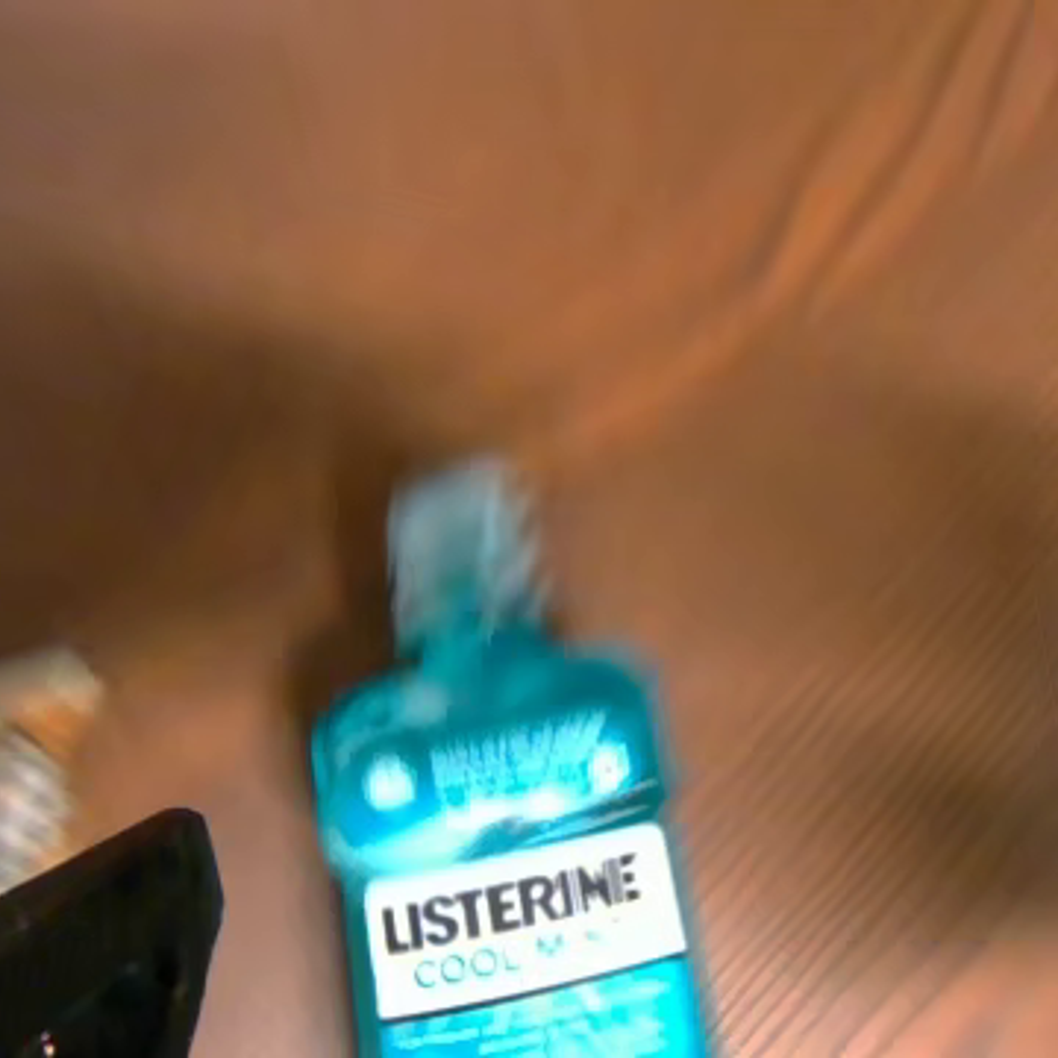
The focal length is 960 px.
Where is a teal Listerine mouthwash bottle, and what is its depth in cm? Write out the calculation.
Pixel: (492, 765)
Opposite edges: (318, 799), (664, 746)
Apparent size = sqrt((664 - 318)^2 + (799 - 746)^2) = 350 px
Physical size ≈ 7.0 cm
Depth = focal length * physical size / apparent size = 960 * 7.0 / 350 = 19.2 cm
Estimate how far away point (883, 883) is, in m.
0.26
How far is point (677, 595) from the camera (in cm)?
25.7
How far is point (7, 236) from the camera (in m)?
0.22
